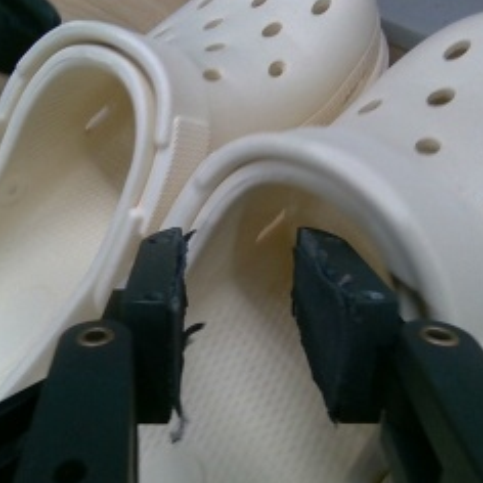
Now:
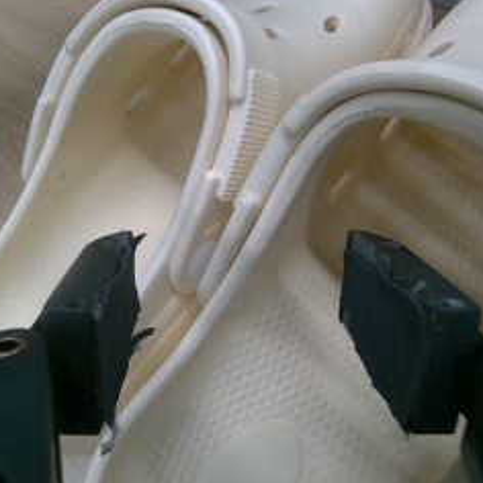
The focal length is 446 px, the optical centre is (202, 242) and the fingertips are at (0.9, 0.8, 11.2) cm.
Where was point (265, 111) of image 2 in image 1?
[191, 155]
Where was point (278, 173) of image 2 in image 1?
[191, 220]
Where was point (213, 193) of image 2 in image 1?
[136, 230]
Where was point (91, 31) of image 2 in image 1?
[40, 58]
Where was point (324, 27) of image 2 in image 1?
[269, 71]
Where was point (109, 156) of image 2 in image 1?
[64, 172]
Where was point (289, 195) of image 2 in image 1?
[201, 240]
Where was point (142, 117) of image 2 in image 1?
[100, 136]
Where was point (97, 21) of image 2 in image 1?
[46, 49]
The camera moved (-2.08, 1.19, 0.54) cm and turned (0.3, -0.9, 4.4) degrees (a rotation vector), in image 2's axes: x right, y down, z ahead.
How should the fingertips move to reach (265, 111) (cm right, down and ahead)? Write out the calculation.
Match in image 1: (191, 155)
Lens distortion: small
With the camera's turn undone = (191, 155) rotated by (-0.3, 0.9, -4.4) degrees = (191, 158)
Disparity in x = 191 - 265 = -74 px
Pixels from centre = 191 - 202 = -11 px
Depth = (focal length * move right - pixels from centre * move ahead) / disparity = (446 * (-2.08) - (-11) * 0.54) / (-74) = (-927.68 - (-5.94)) / (-74) = -921.74 / (-74) = 12.5 cm
Right of the camera = (x - centre x) * depth / focal length = (265 - 202) * 12.5 / 446 = 1.8 cm
Down from the camera = (y - centre y) * depth / focal length = (111 - 242) * 12.5 / 446 = -3.7 cm
Offset = (right, down, depth) - fingertips = (1.8, -3.7, 12.5) - (0.9, 0.8, 11.2) = (0.9, -4.5, 1.3) cm
Is that point where the fingertips would close? no
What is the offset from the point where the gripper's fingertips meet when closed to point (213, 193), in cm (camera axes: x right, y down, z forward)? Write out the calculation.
Match in image 1: (136, 230)
Lens distortion: small
With the camera's turn undone = (136, 230) rotated by (-0.3, 0.9, -4.4) degrees = (143, 237)
Disparity in x = 143 - 213 = -70 px
Pixels from centre = 143 - 202 = -59 px
Depth = (focal length * move right - pixels from centre * move ahead) / disparity = (446 * (-2.08) - (-59) * 0.54) / (-70) = (-927.68 - (-31.86)) / (-70) = -895.82 / (-70) = 12.8 cm
Right of the camera = (x - centre x) * depth / focal length = (213 - 202) * 12.8 / 446 = 0.3 cm
Down from the camera = (y - centre y) * depth / focal length = (193 - 242) * 12.8 / 446 = -1.4 cm
Offset = (right, down, depth) - fingertips = (0.3, -1.4, 12.8) - (0.9, 0.8, 11.2) = (-0.6, -2.2, 1.6) cm
Is that point where the fingertips would close? no
